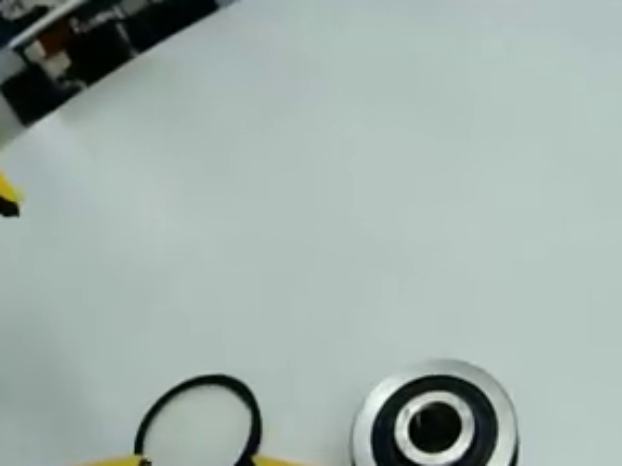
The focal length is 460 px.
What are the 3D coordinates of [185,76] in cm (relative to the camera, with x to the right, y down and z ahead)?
(-11.0, -14.4, 39.1)

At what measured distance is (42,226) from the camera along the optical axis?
0.259m

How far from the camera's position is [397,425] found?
0.103 m

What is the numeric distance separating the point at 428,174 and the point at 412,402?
11.8cm

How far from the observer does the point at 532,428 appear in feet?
0.362

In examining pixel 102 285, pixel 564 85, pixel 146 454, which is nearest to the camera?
pixel 146 454

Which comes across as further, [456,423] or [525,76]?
[525,76]

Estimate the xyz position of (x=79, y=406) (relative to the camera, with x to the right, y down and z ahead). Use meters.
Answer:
(-0.085, 0.067, 0.149)

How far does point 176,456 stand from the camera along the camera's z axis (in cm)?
12.8

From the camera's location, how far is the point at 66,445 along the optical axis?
0.445ft

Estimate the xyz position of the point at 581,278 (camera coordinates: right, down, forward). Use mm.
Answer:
(97, 15, 141)

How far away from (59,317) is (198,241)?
0.250ft

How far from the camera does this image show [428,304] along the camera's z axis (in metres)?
0.151

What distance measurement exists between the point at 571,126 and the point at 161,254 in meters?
0.212

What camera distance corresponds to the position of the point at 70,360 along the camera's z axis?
16.7 centimetres

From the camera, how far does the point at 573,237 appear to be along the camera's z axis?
6.06 inches

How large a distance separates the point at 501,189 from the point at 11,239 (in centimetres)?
29.1

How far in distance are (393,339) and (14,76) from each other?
11.362 feet

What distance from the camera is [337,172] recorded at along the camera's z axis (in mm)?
218

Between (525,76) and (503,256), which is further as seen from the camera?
(525,76)

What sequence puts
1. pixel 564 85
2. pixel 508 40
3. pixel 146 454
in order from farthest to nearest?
pixel 508 40
pixel 564 85
pixel 146 454

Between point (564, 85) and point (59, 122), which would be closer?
point (564, 85)

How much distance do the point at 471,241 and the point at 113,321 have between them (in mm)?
149
